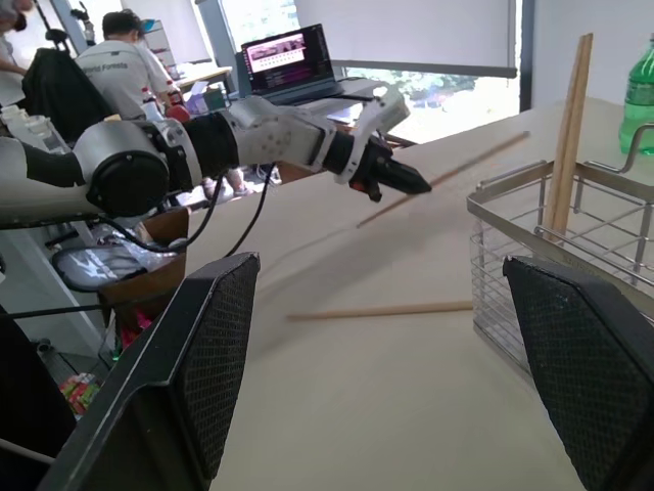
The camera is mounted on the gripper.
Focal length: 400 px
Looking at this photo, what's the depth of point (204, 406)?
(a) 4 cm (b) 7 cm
(b)
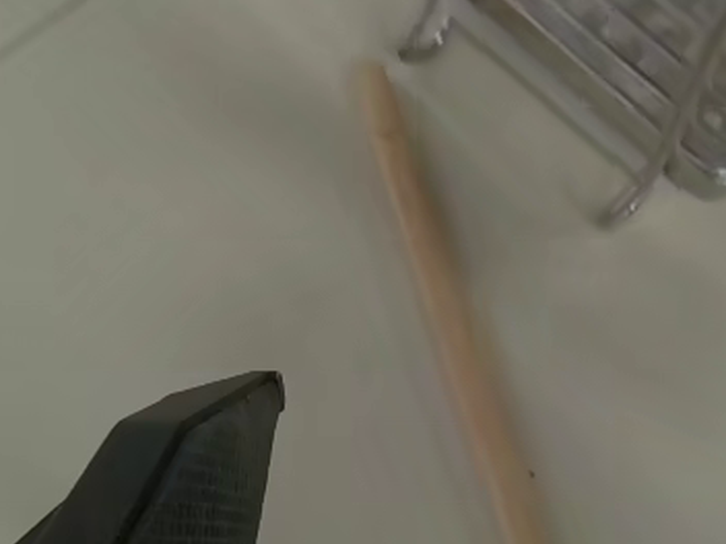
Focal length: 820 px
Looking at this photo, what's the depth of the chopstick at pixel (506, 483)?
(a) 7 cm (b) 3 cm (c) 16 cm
(c)
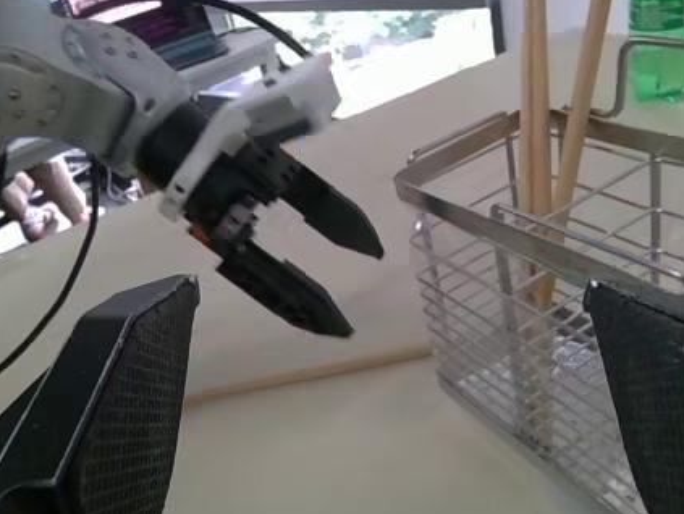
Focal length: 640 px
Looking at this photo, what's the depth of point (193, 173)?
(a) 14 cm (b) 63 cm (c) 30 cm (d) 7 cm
(c)
